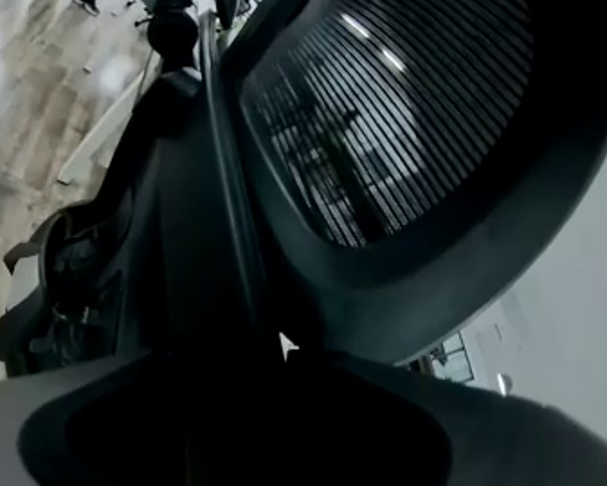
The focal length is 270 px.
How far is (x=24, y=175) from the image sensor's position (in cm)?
67.7

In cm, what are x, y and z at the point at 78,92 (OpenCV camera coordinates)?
(-120.0, -83.2, 101.5)

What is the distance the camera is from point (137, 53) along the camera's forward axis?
1.67 meters

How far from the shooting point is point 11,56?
63.8 cm

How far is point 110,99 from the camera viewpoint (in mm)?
1244

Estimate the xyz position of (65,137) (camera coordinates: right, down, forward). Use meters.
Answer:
(-1.096, -0.492, 0.896)

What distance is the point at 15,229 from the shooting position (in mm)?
612

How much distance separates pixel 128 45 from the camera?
158.1cm

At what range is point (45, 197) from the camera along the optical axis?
0.75m

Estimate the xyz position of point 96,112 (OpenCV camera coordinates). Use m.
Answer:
(-1.126, -0.732, 1.113)

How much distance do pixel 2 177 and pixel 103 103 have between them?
85.0 cm

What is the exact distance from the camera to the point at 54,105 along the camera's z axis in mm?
864

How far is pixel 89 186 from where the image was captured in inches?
38.14
